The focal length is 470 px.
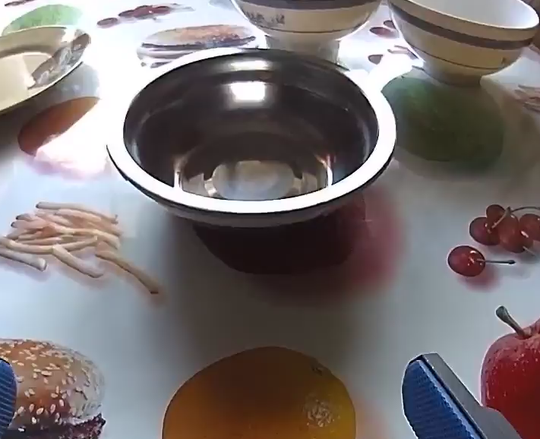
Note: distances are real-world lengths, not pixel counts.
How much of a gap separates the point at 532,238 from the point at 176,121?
18.8cm

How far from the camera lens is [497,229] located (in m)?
0.209

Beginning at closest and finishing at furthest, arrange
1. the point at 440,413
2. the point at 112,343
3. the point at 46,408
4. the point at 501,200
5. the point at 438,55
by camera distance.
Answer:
1. the point at 440,413
2. the point at 46,408
3. the point at 112,343
4. the point at 501,200
5. the point at 438,55

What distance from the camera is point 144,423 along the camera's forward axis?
143mm

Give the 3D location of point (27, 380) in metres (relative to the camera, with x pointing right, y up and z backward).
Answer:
(-0.088, -0.061, -0.149)

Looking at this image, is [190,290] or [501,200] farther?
[501,200]

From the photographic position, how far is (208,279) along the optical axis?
0.187 m

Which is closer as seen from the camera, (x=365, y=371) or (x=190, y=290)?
(x=365, y=371)

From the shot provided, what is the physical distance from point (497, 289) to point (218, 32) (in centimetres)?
28.5

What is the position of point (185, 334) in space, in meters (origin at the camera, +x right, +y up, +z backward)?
(-0.031, -0.043, -0.168)

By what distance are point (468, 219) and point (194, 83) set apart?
0.156 m

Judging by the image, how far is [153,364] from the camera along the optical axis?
159 mm

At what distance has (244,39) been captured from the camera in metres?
0.345

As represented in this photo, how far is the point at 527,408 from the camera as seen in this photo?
0.145 meters

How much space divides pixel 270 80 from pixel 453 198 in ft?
0.378

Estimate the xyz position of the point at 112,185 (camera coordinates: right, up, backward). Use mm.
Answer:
(-79, 17, -226)

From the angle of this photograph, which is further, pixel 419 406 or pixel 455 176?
pixel 455 176

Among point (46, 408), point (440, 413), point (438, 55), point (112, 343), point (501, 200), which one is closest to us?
point (440, 413)

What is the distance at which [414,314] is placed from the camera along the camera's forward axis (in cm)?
17.6

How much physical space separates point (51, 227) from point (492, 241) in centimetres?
20.9

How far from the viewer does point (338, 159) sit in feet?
0.749

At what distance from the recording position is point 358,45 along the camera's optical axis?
1.115 ft

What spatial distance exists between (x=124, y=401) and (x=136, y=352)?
0.020 m
